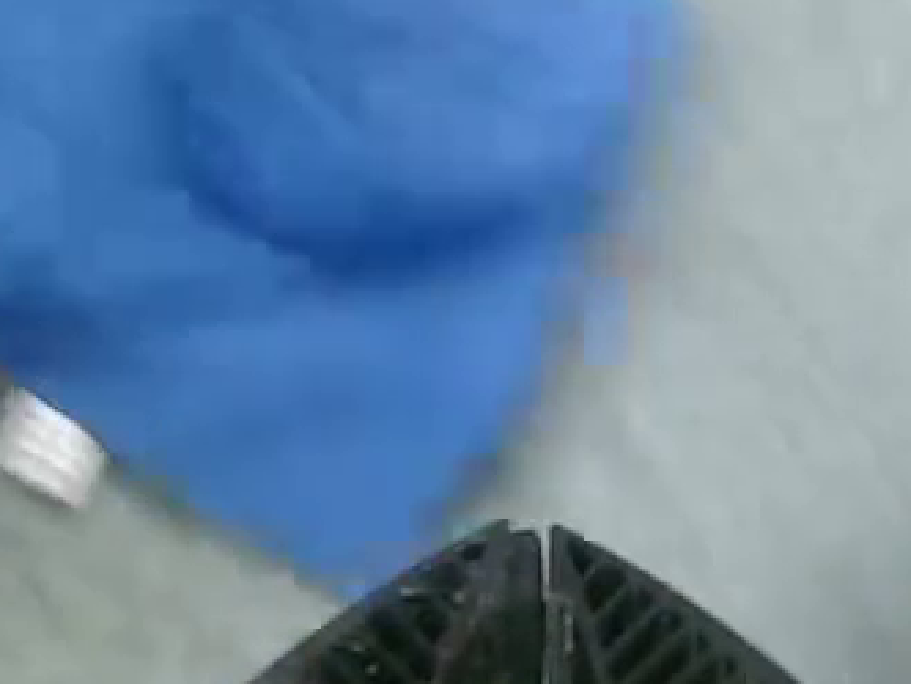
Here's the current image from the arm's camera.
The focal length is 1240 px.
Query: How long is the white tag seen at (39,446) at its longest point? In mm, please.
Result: 21 millimetres
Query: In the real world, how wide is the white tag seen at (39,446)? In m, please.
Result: 0.015 metres
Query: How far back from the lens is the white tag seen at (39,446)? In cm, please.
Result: 24.8 centimetres
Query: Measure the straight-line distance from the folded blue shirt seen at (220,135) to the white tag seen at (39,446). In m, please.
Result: 0.071 metres
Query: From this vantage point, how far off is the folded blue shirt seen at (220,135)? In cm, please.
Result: 25.0 centimetres
